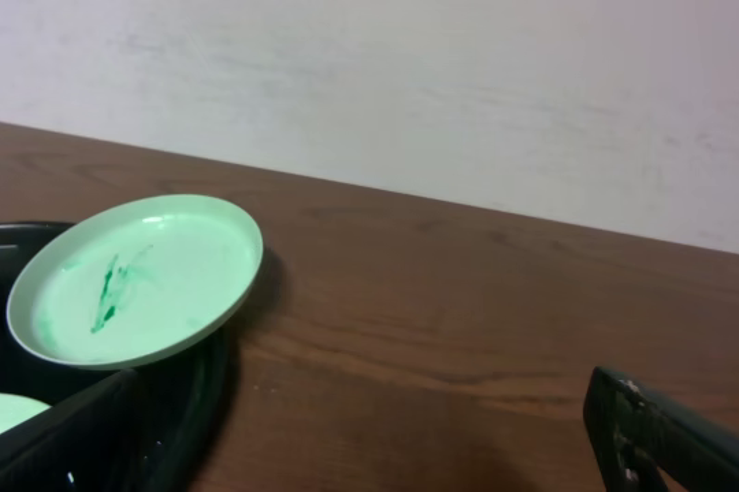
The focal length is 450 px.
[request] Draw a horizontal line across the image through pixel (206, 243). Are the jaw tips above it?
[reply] no
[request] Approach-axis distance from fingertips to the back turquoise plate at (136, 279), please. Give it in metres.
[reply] 0.24
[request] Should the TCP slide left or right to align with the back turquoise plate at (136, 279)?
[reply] left
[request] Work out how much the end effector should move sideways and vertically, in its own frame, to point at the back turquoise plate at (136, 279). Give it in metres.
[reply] 0.18 to the left; 0.10 down
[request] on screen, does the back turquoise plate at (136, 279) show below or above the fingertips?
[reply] above
